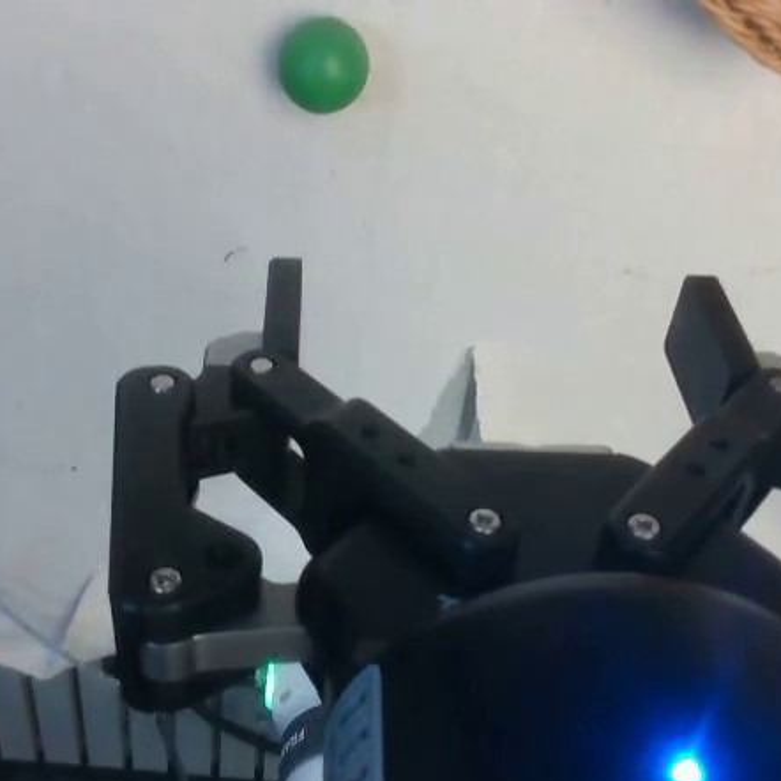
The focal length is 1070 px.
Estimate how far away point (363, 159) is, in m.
0.57
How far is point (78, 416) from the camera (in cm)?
70.3
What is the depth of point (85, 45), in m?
0.54
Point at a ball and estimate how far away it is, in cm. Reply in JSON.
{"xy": [322, 64], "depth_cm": 49.6}
